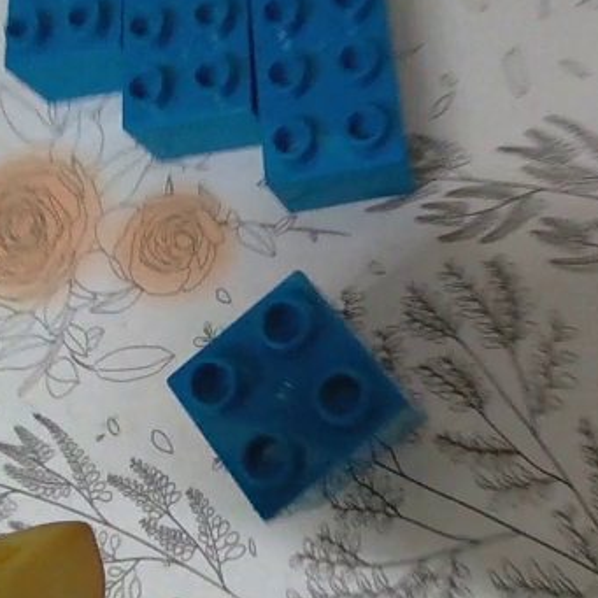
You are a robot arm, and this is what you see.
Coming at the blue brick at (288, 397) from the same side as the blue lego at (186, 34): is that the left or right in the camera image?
left
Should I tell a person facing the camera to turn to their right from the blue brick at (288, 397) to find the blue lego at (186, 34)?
yes
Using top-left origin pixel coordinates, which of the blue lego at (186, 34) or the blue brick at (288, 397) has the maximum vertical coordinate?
the blue brick
